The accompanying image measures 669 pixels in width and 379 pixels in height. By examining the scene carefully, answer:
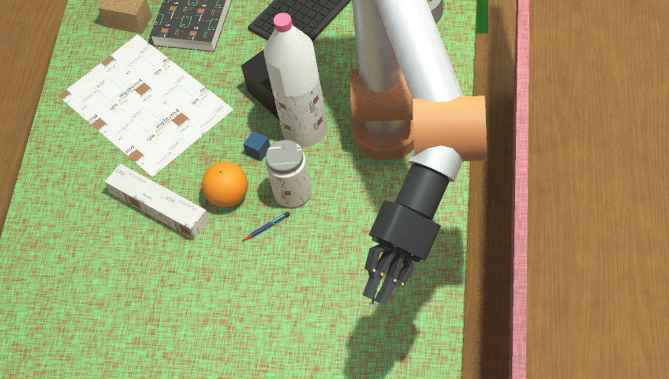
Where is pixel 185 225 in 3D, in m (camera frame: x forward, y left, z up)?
(2.190, 0.267, -0.064)

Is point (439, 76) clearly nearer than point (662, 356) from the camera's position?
Yes

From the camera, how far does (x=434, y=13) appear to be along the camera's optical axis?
2412 mm

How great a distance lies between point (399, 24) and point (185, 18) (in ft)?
2.413

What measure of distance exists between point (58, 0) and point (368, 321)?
5.773 ft

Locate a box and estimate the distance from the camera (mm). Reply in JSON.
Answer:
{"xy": [125, 14], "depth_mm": 2468}

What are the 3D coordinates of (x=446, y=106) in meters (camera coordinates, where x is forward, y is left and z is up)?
(1.809, -0.165, 0.123)

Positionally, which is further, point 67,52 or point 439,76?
point 67,52

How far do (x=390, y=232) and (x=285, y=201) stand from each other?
46.0 centimetres

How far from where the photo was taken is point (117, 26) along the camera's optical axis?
2.512 metres

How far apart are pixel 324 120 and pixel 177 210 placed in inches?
12.76

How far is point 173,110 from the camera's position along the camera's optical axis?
2.387 meters

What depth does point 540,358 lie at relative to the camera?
8.802ft

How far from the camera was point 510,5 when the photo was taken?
3254 mm

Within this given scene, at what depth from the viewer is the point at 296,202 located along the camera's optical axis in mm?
2216

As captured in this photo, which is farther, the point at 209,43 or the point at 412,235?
the point at 209,43

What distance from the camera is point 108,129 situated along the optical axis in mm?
2379

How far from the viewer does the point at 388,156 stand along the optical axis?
88.83 inches
